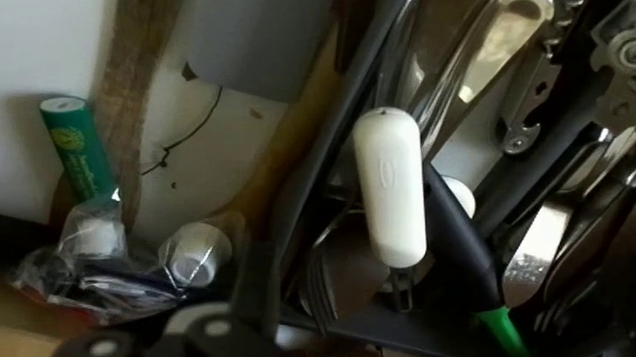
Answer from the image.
Input: I want to know how far the spot at pixel (489, 235) is from the camera. [centimeters] Number only.
Output: 35.9
Input: How far apart are the spot at pixel (511, 52) and the corkscrew near (580, 21) in real space, point to point in centimeters? Number only.
Output: 2.9
Input: distance from camera to the corkscrew near (580, 21) in centimeters? Number only.
Output: 26.2
